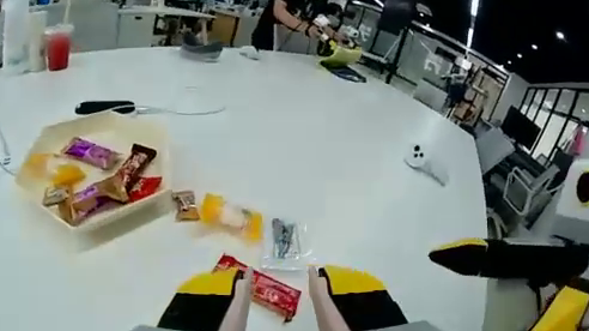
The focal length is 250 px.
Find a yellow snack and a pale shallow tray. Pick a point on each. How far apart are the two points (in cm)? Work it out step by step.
Yellow snack: at (216, 212), depth ~ 25.3 cm
Pale shallow tray: at (115, 130), depth ~ 32.2 cm
Difference in the image plane ~ 20.1 cm
Depth difference = 32.2 - 25.3 = 6.9 cm
Straight-line distance = sqrt(difference in the image plane**2 + depth difference**2) = sqrt(20.1**2 + 6.9**2) = 21.3 cm
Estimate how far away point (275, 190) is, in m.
0.347
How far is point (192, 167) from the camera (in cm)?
33.7
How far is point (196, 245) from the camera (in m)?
0.235
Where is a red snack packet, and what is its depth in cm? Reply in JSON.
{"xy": [272, 294], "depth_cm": 19.9}
